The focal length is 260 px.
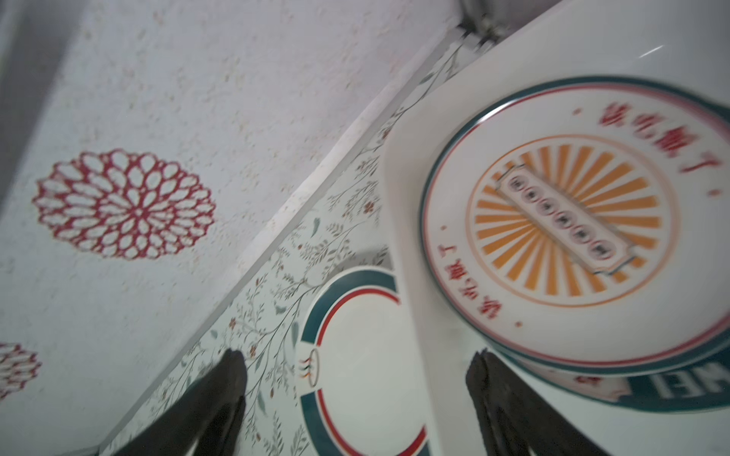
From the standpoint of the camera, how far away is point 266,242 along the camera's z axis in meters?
0.430

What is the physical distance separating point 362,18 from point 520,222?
0.273 m

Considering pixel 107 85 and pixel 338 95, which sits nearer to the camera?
pixel 107 85

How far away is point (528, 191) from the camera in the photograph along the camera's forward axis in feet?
0.641

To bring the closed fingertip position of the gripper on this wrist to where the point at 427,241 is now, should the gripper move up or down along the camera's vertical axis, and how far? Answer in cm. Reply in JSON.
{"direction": "up", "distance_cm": 3.6}

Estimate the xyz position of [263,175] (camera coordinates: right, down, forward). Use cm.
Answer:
(-14.4, -6.6, 37.5)

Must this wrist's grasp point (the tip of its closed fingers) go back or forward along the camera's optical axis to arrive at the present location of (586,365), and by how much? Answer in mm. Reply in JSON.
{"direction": "forward", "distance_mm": 55}

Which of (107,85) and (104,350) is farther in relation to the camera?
(104,350)

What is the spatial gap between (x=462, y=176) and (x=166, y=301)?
518mm

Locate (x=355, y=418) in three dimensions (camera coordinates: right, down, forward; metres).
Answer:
(-0.006, 0.180, 0.251)

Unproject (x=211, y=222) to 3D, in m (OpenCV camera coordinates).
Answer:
(-0.228, -0.002, 0.387)

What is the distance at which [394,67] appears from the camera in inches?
13.84

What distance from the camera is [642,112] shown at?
0.163m

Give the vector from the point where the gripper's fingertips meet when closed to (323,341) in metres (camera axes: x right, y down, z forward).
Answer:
(-0.044, 0.077, 0.201)

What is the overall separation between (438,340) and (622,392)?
3.94 inches

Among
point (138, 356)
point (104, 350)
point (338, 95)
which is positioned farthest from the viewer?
point (138, 356)

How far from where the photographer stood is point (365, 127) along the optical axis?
1.258ft

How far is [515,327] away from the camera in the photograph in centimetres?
17.6

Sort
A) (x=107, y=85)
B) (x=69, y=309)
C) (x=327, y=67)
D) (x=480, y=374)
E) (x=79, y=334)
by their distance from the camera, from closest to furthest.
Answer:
(x=480, y=374) → (x=107, y=85) → (x=327, y=67) → (x=69, y=309) → (x=79, y=334)

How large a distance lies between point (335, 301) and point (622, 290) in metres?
0.243

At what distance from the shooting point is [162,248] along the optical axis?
37.9 centimetres

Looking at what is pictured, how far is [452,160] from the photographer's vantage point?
0.229 metres

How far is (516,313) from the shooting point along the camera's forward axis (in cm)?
17.9

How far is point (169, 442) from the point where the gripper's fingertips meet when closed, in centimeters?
5.8

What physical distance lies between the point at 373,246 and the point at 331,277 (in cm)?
6.9

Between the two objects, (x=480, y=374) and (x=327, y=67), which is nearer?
(x=480, y=374)

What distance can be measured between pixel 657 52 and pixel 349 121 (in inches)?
11.92
